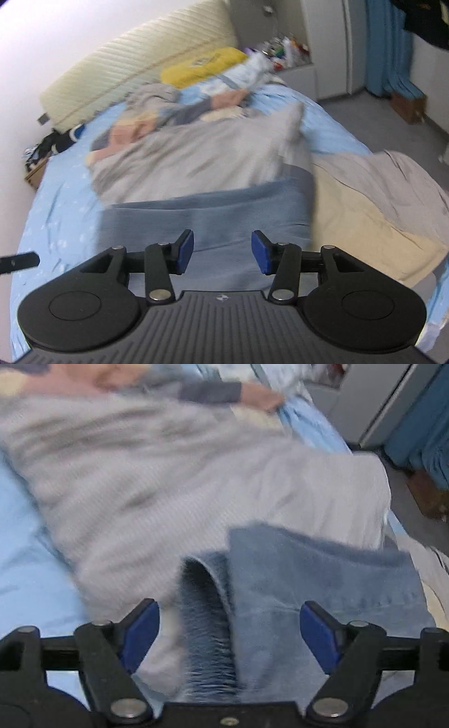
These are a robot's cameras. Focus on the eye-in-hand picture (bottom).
Query: For pixel (403, 373) and the grey sheet seen at (166, 469), which is farther from the camera?
Result: pixel (403, 373)
Query: How far does the camera sit from pixel (377, 379)?
Result: 59.4 inches
Query: i need the depth for pixel (177, 504)
Result: 16.7 inches
